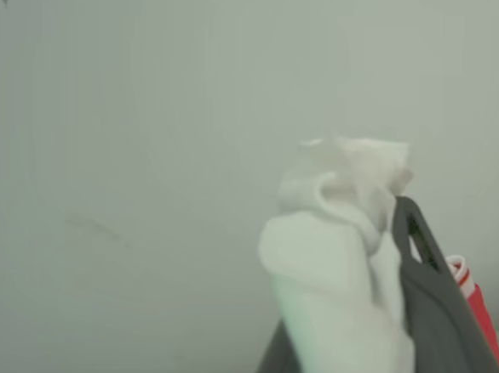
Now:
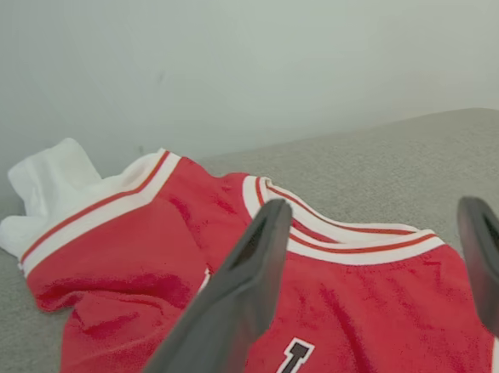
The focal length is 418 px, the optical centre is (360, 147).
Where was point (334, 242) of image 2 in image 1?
out of view
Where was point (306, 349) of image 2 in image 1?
out of view
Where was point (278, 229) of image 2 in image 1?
moved
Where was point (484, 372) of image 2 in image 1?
out of view
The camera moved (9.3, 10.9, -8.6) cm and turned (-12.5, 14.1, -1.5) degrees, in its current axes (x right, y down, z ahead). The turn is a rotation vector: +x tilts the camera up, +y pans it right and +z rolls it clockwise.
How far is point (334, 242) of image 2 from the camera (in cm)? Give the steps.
Match in image 1: out of view, so can't triangulate
Depth ≈ 28.1 cm
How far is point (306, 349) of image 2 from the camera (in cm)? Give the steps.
Match in image 1: out of view, so can't triangulate
Depth ≈ 20.8 cm
